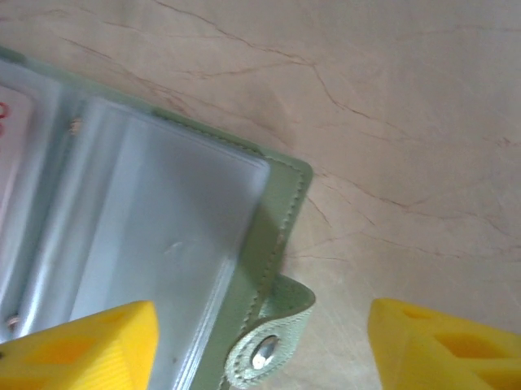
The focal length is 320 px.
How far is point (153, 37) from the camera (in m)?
0.106
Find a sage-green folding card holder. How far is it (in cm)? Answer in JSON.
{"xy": [134, 202], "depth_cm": 11.3}
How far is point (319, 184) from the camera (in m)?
0.116
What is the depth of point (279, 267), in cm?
11.9
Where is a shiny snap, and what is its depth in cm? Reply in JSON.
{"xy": [263, 355], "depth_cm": 9.1}
